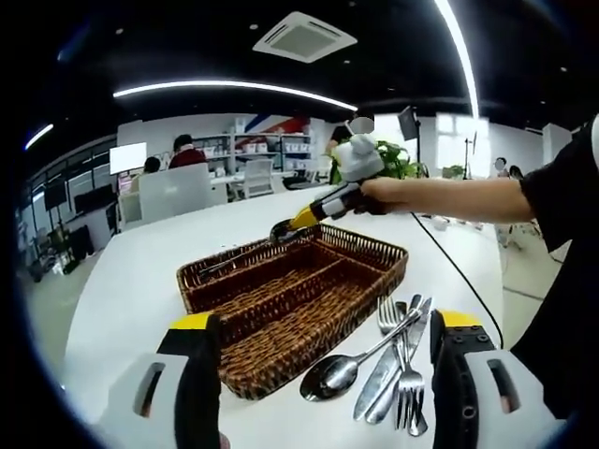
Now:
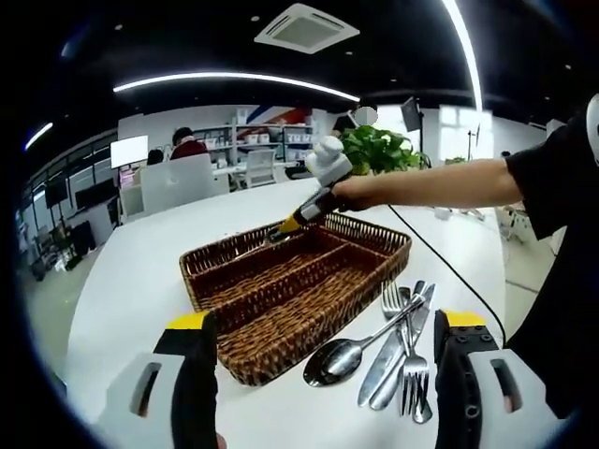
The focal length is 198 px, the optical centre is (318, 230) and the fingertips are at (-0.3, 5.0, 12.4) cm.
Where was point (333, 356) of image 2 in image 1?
[329, 372]
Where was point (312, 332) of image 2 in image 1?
[308, 349]
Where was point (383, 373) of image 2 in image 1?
[379, 388]
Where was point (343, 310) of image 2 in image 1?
[340, 325]
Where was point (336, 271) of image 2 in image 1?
[332, 286]
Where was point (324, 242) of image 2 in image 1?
[319, 258]
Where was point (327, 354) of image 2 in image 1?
[323, 369]
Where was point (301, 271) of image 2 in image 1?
[298, 287]
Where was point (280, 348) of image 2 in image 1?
[276, 364]
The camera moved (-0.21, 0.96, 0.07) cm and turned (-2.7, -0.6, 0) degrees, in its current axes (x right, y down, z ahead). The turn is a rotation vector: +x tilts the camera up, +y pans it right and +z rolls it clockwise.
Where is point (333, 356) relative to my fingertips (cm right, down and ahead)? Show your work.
In image 1: (329, 372)
Lens distortion: too large to triangulate
Estimated depth ≈ 17.4 cm
Right of the camera ≈ 1.6 cm
Down from the camera ≈ 13.1 cm
From the fingertips = (right, down, depth) - fingertips = (1.6, 13.1, 17.4) - (-0.3, 5.0, 12.4) = (1.9, 8.1, 5.0) cm
Would the fingertips close on that exact spot? no
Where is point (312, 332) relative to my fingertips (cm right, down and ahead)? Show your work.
In image 1: (308, 349)
Lens distortion: too large to triangulate
Estimated depth ≈ 17.6 cm
Right of the camera ≈ -0.6 cm
Down from the camera ≈ 10.0 cm
From the fingertips = (right, down, depth) - fingertips = (-0.6, 10.0, 17.6) - (-0.3, 5.0, 12.4) = (-0.3, 5.0, 5.2) cm
Would the fingertips close on that exact spot? no
